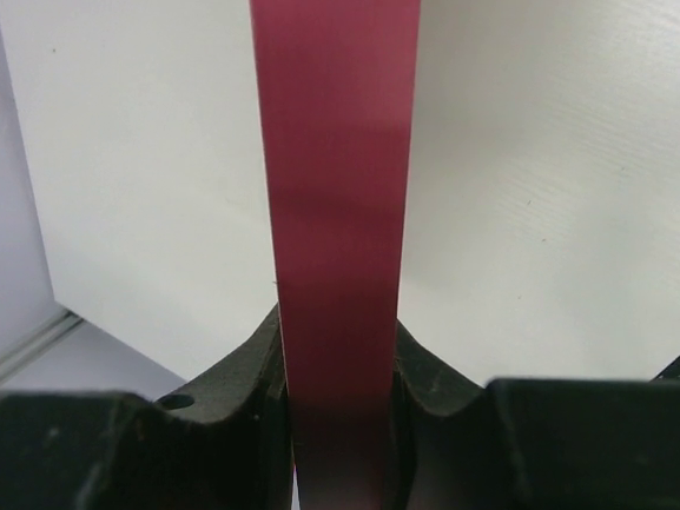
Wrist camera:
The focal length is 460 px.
Query: For my depth test, please say which of the spot at pixel (84, 220) and the spot at pixel (358, 167) is the farther object.
[a] the spot at pixel (358, 167)
[b] the spot at pixel (84, 220)
Result: b
Query: How far is it from the spot at pixel (178, 165) over to the spot at pixel (421, 240)?
[a] 26 cm
[b] 54 cm
Result: a
Query: Estimate how far the spot at pixel (84, 220) lies from the spot at pixel (195, 278) in the physical scene.
[a] 31 cm
[b] 17 cm
Result: b
Query: What's the distance between the spot at pixel (269, 293) and the spot at pixel (428, 121)?
[a] 26 cm
[b] 18 cm
Result: a
Query: Work out which of the spot at pixel (428, 121) and the spot at pixel (421, 240) is closer to the camera.
[a] the spot at pixel (428, 121)
[b] the spot at pixel (421, 240)
Result: a
Query: Can you tell if the spot at pixel (178, 165) is more than 100 cm away from the camera?
[a] No
[b] Yes
Result: a
Query: Determine whether the spot at pixel (269, 293) is positioned at a distance of less than 70 cm from the camera.
[a] No
[b] Yes
Result: b
